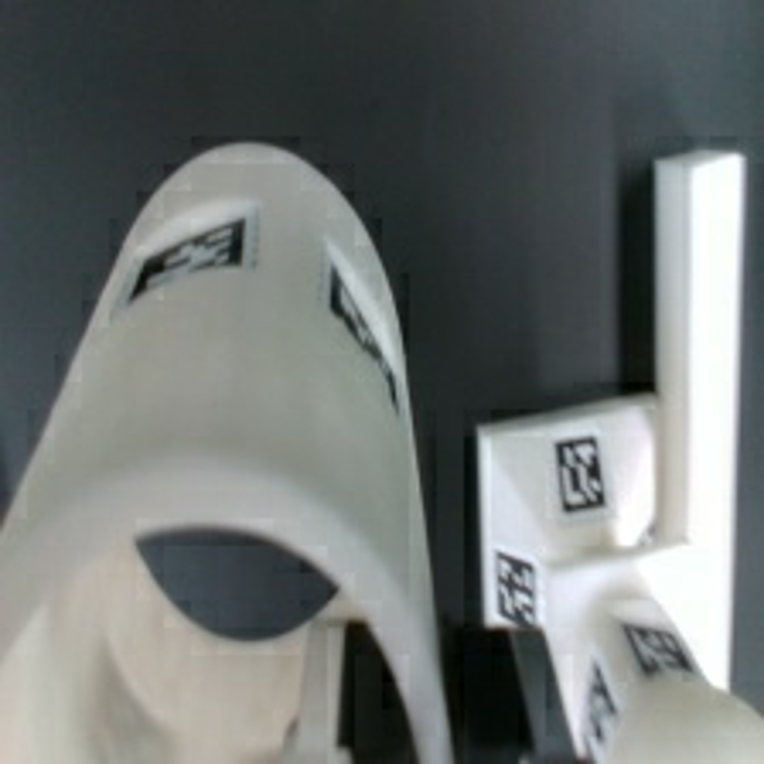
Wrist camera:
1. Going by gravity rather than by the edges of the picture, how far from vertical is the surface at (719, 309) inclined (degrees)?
86
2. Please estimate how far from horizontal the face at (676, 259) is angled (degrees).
89
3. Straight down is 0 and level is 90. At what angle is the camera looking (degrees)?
16
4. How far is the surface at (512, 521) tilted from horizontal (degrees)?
31
